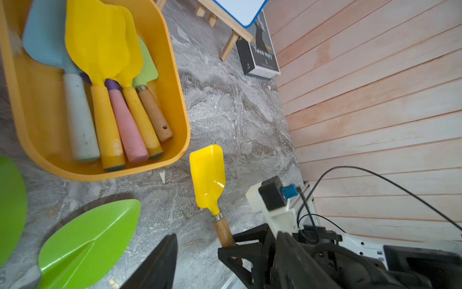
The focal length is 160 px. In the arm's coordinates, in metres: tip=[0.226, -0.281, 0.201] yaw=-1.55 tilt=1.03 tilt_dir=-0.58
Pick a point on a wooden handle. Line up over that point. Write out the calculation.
Wooden handle: pixel (162, 129)
Spot straight below the gripper: (136, 220)
Offset right in the picture ~ 0.011 m
Offset up in the picture ~ 0.119 m
Picture right, in the arm's axes = (cos(yaw), sin(yaw)) = (cos(-1.55), sin(-1.55)) = (0.021, -1.000)
Picture up, in the arm's axes = (-sin(yaw), cos(yaw)) = (1.000, 0.021)
Move = offset right * picture right + offset up * picture up = 0.011 * (0.021, -1.000) + 0.119 * (1.000, 0.021) = (0.119, -0.009) m
Target = tip + move = (0.226, -0.281) + (0.119, -0.009) = (0.345, -0.290) m
Length of the move = sqrt(0.119**2 + (-0.009)**2) = 0.119 m
Lined up before the move (within 0.02 m)? 0.119 >= 0.02, so no
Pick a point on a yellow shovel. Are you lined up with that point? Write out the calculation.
Yellow shovel: pixel (206, 159)
Spot straight below the gripper: (136, 220)
Offset right in the picture ~ 0.070 m
Offset up in the picture ~ 0.080 m
Picture right, in the arm's axes = (cos(yaw), sin(yaw)) = (cos(-1.55), sin(-1.55)) = (0.021, -1.000)
Picture up, in the arm's axes = (-sin(yaw), cos(yaw)) = (1.000, 0.021)
Move = offset right * picture right + offset up * picture up = 0.070 * (0.021, -1.000) + 0.080 * (1.000, 0.021) = (0.081, -0.068) m
Target = tip + move = (0.226, -0.281) + (0.081, -0.068) = (0.307, -0.349) m
Length of the move = sqrt(0.081**2 + (-0.068)**2) = 0.106 m
Lined up (within 0.02 m)? 0.106 >= 0.02, so no
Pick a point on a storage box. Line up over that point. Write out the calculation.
Storage box: pixel (34, 80)
Spot straight below the gripper: (136, 220)
Offset right in the picture ~ -0.126 m
Offset up in the picture ~ 0.145 m
Picture right, in the arm's axes = (cos(yaw), sin(yaw)) = (cos(-1.55), sin(-1.55)) = (0.021, -1.000)
Picture up, in the arm's axes = (-sin(yaw), cos(yaw)) = (1.000, 0.021)
Move = offset right * picture right + offset up * picture up = -0.126 * (0.021, -1.000) + 0.145 * (1.000, 0.021) = (0.142, 0.129) m
Target = tip + move = (0.226, -0.281) + (0.142, 0.129) = (0.368, -0.152) m
Length of the move = sqrt(0.142**2 + 0.129**2) = 0.192 m
Lined up before the move (within 0.02 m)? 0.192 >= 0.02, so no
